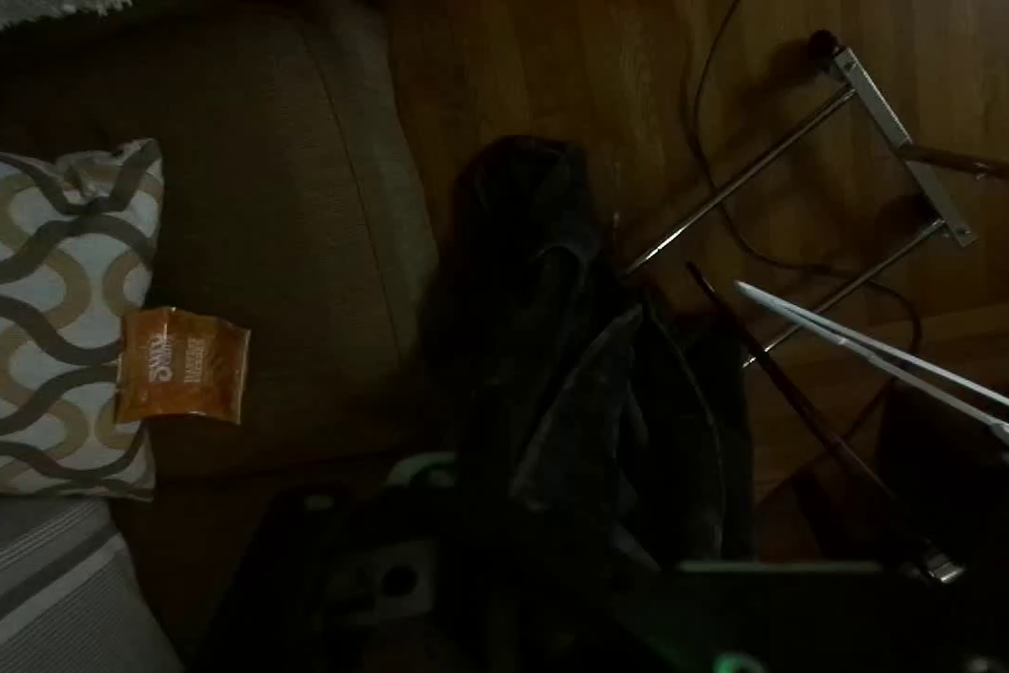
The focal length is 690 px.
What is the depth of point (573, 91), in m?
1.166
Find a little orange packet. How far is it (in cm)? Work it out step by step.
Position in the image: (185, 365)
Opposite edges: (179, 414), (188, 312)
Size in pixels = √((188 − 179)² + (414 − 312)²) = 102 px
Real size ≈ 12.4 cm
Distance = focal length × real size ÷ size in pixels = 690 × 12.4 ÷ 102 = 83.9 cm
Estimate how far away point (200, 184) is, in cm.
79.4
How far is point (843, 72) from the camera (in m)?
1.022
